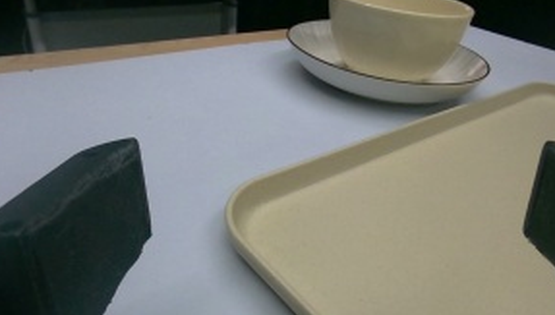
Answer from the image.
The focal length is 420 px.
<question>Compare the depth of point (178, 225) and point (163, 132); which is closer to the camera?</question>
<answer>Point (178, 225).</answer>
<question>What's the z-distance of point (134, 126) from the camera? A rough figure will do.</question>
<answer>28 centimetres.</answer>
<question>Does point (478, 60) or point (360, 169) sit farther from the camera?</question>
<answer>Point (478, 60).</answer>
